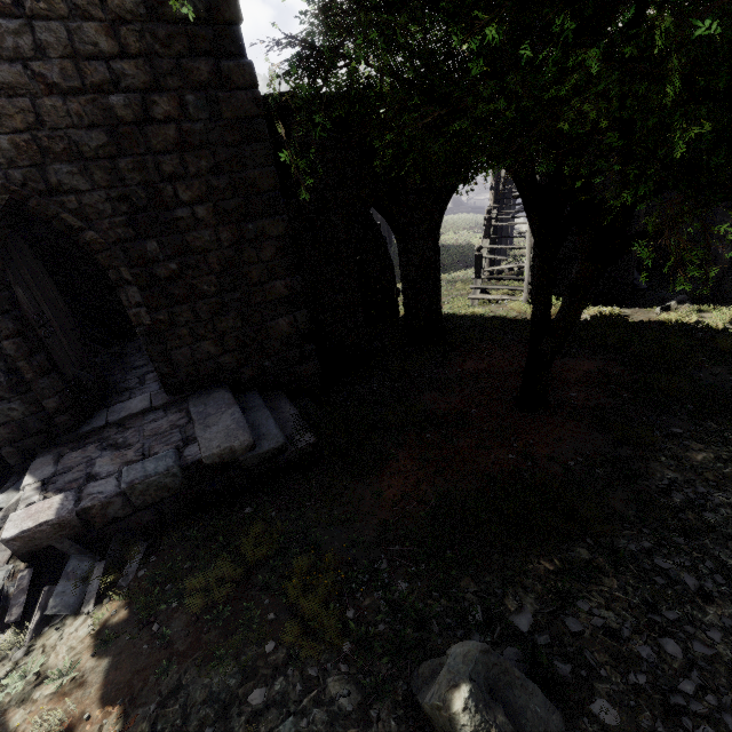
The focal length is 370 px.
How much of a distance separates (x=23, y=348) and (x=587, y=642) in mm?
8849

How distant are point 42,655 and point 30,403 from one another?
4107mm

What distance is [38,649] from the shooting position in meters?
4.42

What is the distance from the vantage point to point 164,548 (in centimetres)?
552

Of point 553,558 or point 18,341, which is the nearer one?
point 553,558

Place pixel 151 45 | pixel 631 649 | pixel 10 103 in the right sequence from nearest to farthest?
pixel 631 649 < pixel 10 103 < pixel 151 45

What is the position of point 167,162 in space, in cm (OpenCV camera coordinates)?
(-336, -343, 619)

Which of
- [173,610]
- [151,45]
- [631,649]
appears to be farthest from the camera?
[151,45]

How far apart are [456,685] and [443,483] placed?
3.29 m

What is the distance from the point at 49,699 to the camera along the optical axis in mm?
3891

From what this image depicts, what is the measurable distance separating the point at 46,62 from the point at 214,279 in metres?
3.62

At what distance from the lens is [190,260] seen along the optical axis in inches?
271

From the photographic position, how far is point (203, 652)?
4086 mm

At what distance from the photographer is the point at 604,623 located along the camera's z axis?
12.3 ft

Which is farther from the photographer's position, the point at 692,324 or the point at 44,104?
the point at 692,324

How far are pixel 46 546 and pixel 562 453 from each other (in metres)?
7.97

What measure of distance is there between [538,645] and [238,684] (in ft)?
10.1

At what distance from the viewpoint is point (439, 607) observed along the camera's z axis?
13.6ft

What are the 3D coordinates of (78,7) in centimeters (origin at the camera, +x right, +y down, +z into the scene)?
(-400, -499, 509)

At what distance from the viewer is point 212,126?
6312 mm

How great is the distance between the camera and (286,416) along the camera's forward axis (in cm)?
766

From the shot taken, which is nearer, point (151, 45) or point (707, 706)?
point (707, 706)

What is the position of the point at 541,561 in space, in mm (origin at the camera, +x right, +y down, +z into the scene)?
(2153, 2391, 4488)
